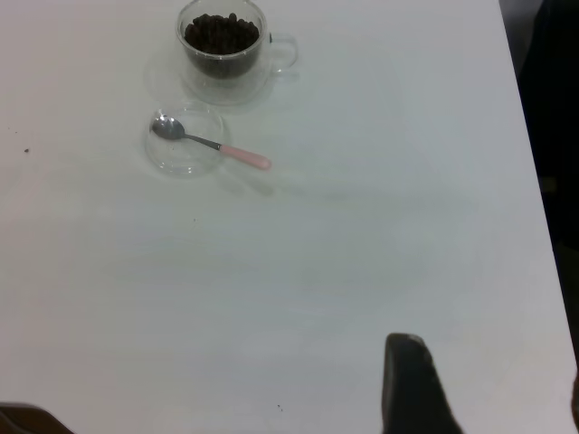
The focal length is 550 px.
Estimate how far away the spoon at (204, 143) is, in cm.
57.2
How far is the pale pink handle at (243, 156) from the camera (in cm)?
56.1
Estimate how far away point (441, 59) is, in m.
0.623
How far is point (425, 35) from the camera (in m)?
0.639
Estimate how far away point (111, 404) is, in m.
0.434
